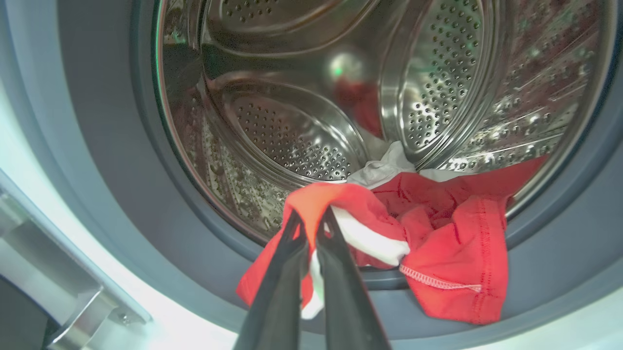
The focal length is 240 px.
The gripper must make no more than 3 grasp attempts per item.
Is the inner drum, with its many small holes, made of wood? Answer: No, the perforated inner drum appears to be made of shiny metal rather than wood.
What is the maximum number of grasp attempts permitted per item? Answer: 3 grasp attempts
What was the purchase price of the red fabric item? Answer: The purchase price of the red fabric item cannot be determined from the photo.
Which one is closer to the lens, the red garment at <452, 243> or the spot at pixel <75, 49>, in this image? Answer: The spot at pixel <75, 49>.
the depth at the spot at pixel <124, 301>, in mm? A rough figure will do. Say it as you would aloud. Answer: One hundred sixty-five millimetres.
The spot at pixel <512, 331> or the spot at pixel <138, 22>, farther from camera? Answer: The spot at pixel <512, 331>.
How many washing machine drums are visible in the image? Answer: One drum
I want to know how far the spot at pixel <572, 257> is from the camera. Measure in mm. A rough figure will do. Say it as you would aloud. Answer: One hundred forty-three millimetres.
